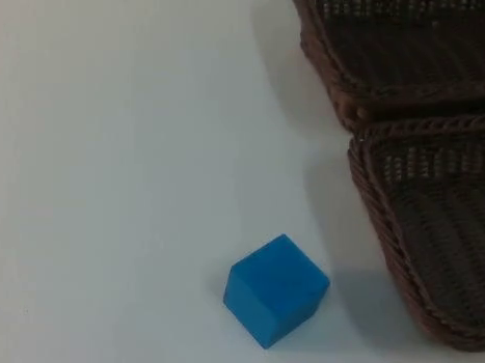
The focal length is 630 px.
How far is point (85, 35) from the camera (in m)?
0.606
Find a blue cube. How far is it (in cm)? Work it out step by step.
Position in the image: (275, 289)
Edge pixels: (238, 321), (309, 258)
Apparent size = √((309 − 238)² + (321 − 258)²) = 95 px
Real size ≈ 6.7 cm
Distance = focal length × real size ÷ apparent size = 630 × 6.7 ÷ 95 = 44.4 cm
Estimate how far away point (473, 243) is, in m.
0.497
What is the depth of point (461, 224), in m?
0.506
